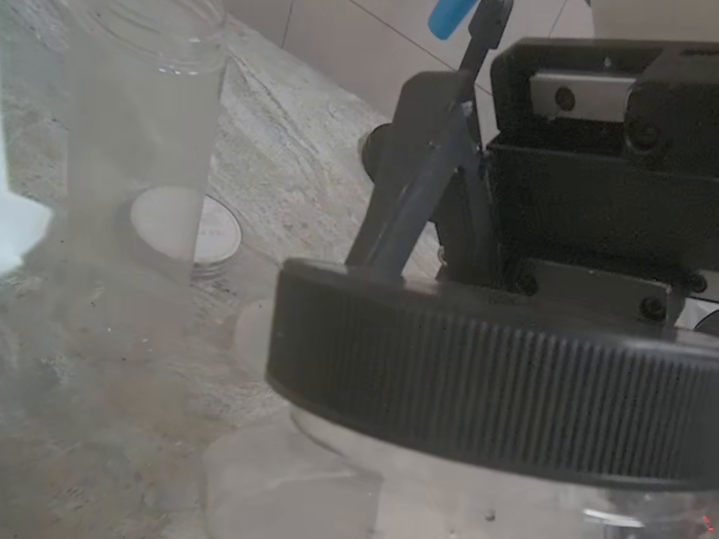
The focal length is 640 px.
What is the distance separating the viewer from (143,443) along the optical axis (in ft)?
1.166

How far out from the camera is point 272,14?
771 millimetres

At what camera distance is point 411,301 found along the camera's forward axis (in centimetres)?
8.1

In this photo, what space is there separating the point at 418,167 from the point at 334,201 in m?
0.401

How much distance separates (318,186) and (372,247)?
0.417m

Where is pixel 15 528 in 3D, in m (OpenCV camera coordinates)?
(-0.144, 0.107, 0.308)

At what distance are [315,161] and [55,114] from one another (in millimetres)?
174

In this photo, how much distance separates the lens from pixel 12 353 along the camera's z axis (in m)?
0.372

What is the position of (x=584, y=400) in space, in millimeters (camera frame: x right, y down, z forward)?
(27, 14, 72)

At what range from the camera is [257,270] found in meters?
0.470

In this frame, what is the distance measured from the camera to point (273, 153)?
569 mm

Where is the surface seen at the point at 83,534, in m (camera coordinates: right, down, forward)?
(-0.121, 0.114, 0.313)

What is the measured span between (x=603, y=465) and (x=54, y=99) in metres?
0.516

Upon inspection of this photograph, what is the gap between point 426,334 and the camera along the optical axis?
0.079 meters

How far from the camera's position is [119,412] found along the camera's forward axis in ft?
1.197

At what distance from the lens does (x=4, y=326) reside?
1.254 feet
